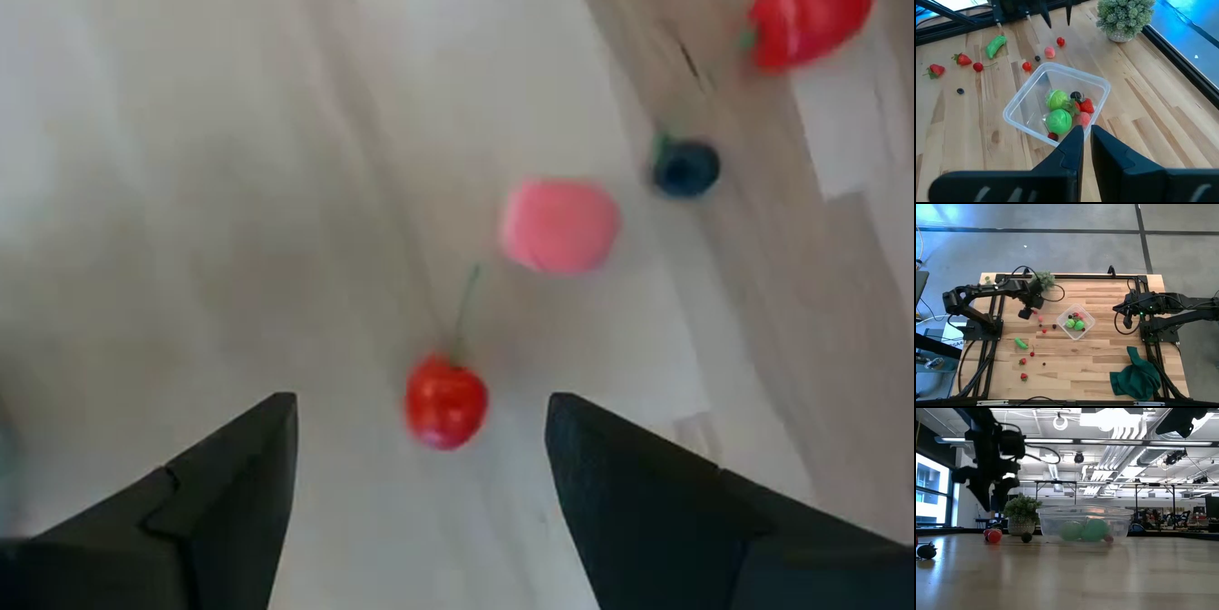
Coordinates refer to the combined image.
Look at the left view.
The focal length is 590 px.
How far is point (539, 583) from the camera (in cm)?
18.4
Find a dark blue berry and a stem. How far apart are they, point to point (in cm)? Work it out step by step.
Dark blue berry: at (684, 166), depth: about 15.2 cm
Stem: at (465, 309), depth: about 17.0 cm
Gap in the image plane: about 6.6 cm
Depth gap = 17.0 - 15.2 = 1.8 cm
Distance = sqrt(gap in the image plane^2 + depth gap^2) = sqrt(6.6^2 + 1.8^2) = 6.8 cm
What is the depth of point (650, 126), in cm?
15.7
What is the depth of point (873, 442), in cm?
16.9
